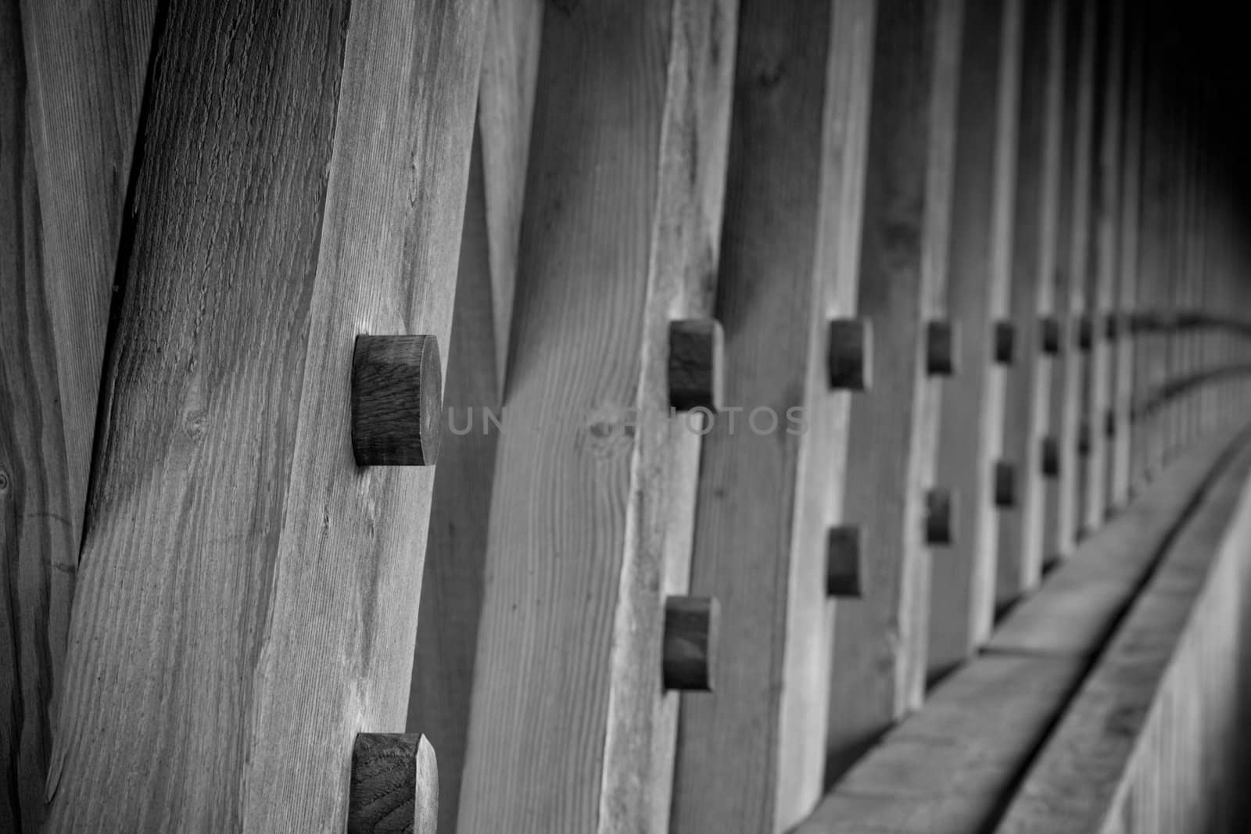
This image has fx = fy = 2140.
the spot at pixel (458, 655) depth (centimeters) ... 99.8
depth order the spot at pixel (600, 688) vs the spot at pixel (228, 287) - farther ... spot at pixel (600, 688)
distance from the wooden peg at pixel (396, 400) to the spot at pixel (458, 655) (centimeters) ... 20.8
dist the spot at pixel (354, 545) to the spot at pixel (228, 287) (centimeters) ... 11.2
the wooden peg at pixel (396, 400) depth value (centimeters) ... 82.7
